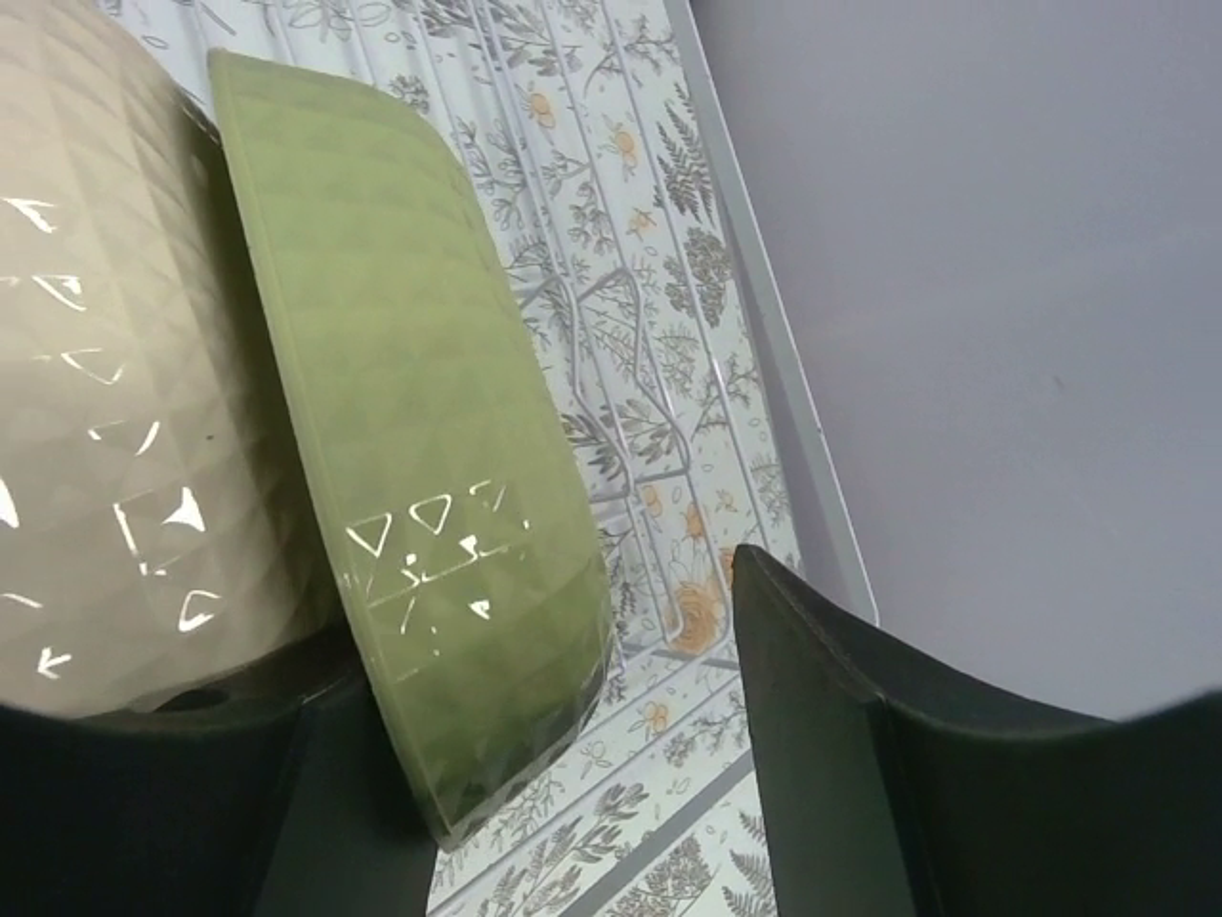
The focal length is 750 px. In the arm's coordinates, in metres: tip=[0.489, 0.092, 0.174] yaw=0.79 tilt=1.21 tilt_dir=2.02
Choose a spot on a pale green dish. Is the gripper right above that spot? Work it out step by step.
Pale green dish: at (447, 491)
Spot straight below the gripper: (316, 587)
Error right in the image ≈ -0.051 m (measured in the arm's xy plane; from this camera angle, the point appears right of the landing spot)
Error up in the image ≈ 0.004 m
Image right, in the arm's axes = (cos(yaw), sin(yaw)) = (cos(0.79), sin(0.79)) = (0.704, 0.710)
Image up, in the arm's axes = (-sin(yaw), cos(yaw)) = (-0.710, 0.704)
Move = error right · image right + error up · image up = -0.051 · (0.704, 0.710) + 0.004 · (-0.710, 0.704) = (-0.039, -0.033) m
Target = tip + move = (0.489, 0.092) + (-0.039, -0.033) = (0.450, 0.059) m
Length of the move = √((-0.039)² + (-0.033)²) = 0.051 m
Lined up (within 0.02 m)? 0.051 ≥ 0.02, so no
